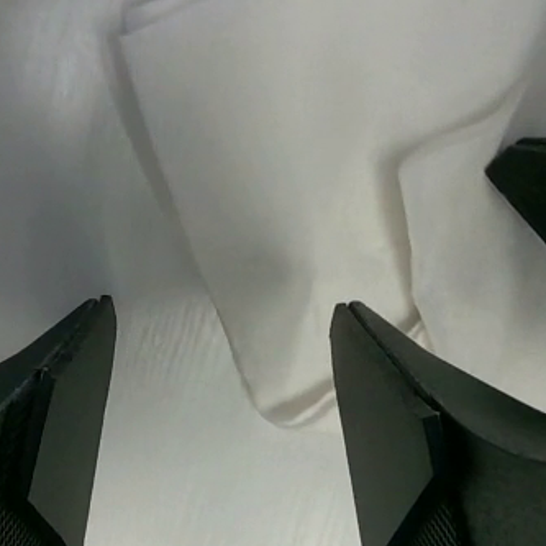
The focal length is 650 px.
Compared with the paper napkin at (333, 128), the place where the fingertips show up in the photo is lower.
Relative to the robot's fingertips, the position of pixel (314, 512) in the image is lower.
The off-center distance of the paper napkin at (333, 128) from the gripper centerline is 28 mm right.
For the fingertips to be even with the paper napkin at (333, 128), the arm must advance 43 mm.
